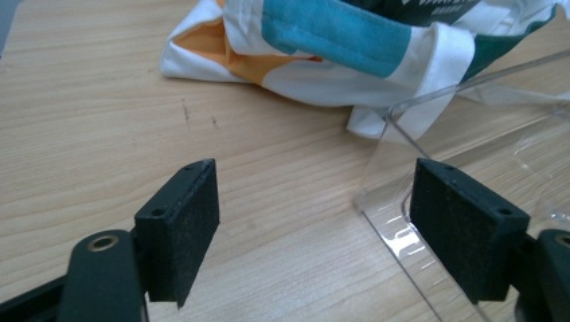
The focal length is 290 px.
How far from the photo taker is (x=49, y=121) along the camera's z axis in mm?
234

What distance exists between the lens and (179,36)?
0.259m

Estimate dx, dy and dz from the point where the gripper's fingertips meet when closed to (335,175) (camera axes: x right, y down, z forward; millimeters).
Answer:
(28, 3, 105)

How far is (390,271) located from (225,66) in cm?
21.4

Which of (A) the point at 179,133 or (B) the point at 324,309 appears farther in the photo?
(A) the point at 179,133

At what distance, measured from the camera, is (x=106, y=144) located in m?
0.222

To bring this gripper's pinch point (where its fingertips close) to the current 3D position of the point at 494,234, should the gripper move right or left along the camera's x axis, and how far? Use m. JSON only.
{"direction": "right", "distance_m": 0.039}

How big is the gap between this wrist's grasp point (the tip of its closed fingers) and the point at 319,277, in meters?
0.082

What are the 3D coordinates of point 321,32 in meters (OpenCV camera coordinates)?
(0.022, -0.079, 0.178)

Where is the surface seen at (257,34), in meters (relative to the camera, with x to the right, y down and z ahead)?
(-0.019, -0.087, 0.200)

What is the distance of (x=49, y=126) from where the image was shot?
231 mm

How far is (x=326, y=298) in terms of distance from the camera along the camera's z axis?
16.1cm

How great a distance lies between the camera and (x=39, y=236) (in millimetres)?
173

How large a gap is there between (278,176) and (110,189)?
11.5 cm

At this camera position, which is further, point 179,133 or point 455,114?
point 455,114

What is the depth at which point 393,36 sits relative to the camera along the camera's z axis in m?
0.171

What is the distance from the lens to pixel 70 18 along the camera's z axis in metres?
0.342

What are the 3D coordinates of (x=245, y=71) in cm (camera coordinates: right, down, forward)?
(-3.5, -7.8, 25.3)

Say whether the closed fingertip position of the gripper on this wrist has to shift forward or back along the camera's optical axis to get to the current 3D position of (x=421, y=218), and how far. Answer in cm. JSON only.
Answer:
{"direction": "back", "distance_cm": 1.9}

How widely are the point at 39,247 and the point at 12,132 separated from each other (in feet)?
0.373

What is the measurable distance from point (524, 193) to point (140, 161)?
28.9 cm

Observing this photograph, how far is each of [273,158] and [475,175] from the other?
15.9 centimetres

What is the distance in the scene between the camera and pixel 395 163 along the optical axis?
148mm

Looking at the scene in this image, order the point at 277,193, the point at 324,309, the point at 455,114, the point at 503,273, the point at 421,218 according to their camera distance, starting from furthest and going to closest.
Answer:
the point at 455,114
the point at 277,193
the point at 324,309
the point at 421,218
the point at 503,273

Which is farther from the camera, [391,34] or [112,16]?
[112,16]

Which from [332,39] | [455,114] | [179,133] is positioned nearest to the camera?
[332,39]
